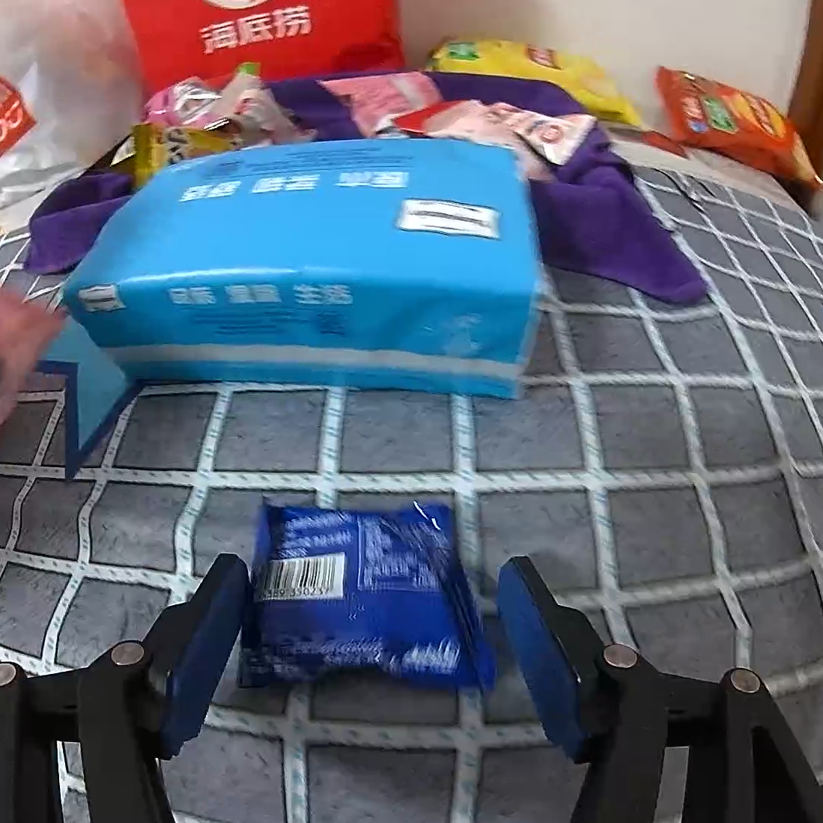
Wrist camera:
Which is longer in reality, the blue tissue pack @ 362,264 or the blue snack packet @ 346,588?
blue tissue pack

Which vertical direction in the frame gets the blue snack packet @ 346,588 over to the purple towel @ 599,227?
up

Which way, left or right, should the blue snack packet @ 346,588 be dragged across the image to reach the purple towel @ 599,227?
right

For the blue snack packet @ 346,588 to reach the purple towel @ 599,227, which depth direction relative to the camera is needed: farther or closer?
farther

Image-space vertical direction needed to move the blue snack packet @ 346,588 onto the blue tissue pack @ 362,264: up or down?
up

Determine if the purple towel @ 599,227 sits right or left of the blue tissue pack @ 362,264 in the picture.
right

